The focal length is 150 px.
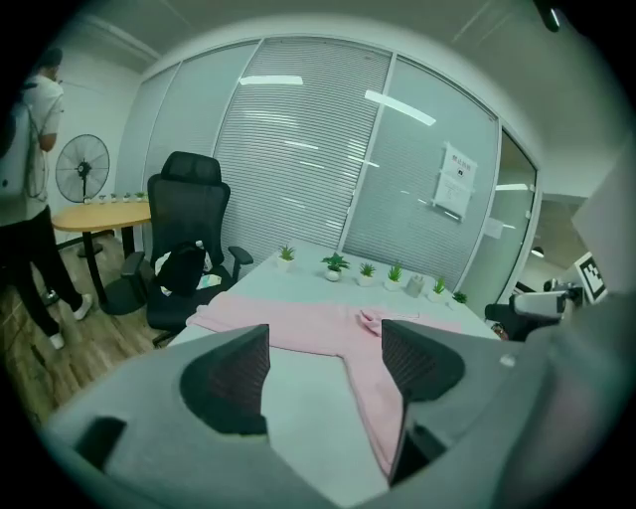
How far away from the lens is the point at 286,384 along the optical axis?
0.576 feet

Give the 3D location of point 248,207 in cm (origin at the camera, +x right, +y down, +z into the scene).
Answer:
(-51.6, -30.6, 96.3)

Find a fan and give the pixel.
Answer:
[81,168]

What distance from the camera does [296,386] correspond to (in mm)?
176

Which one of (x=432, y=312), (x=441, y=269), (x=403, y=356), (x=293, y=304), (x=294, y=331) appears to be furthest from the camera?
(x=441, y=269)

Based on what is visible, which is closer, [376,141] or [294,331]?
[294,331]

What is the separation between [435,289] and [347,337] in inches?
20.29

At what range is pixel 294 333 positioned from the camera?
275 mm

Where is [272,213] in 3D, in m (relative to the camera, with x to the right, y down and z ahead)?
(-0.337, -0.255, 0.964)

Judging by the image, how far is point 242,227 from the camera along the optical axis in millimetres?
1004

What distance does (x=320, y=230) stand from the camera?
977mm

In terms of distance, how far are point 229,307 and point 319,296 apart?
0.788 ft

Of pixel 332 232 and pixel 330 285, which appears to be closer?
pixel 330 285

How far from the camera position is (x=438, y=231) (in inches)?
36.60

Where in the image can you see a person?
(29, 189)

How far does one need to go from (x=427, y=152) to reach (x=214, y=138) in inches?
60.59

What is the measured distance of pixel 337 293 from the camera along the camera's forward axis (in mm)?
466

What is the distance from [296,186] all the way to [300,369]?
0.938 m

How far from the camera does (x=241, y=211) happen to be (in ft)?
3.192
